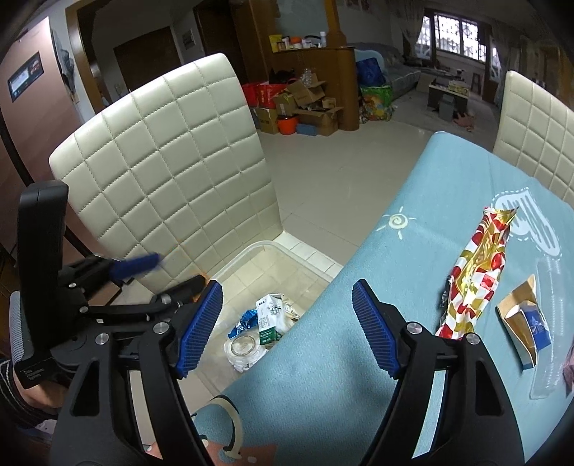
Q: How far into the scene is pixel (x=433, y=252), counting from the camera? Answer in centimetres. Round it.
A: The range from the camera to pixel (x=433, y=252) is 19 centimeters.
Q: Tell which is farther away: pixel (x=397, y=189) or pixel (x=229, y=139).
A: Comparing pixel (x=229, y=139) and pixel (x=397, y=189), the more distant object is pixel (x=397, y=189).
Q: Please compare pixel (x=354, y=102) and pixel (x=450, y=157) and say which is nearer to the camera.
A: When pixel (x=354, y=102) and pixel (x=450, y=157) are compared by distance to the camera, the closer is pixel (x=450, y=157).
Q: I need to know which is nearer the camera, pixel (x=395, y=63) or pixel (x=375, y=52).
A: Of pixel (x=395, y=63) and pixel (x=375, y=52), nearest the camera position is pixel (x=375, y=52).
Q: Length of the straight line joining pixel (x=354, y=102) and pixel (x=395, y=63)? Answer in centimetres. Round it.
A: The segment joining pixel (x=354, y=102) and pixel (x=395, y=63) has a length of 307 centimeters.
